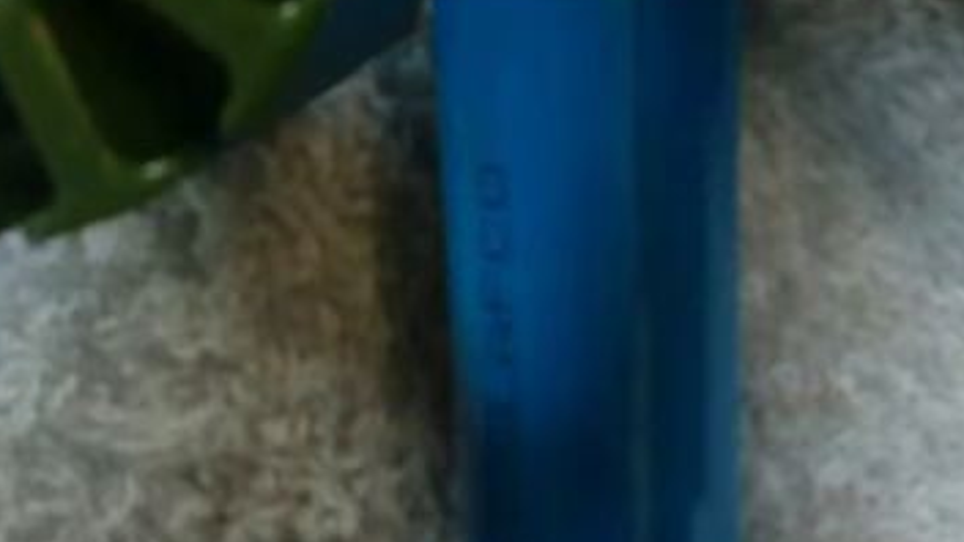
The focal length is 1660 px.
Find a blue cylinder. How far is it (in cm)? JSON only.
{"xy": [587, 78], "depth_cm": 7.3}
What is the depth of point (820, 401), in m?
0.106
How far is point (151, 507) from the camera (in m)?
0.111
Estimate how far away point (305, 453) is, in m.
0.109
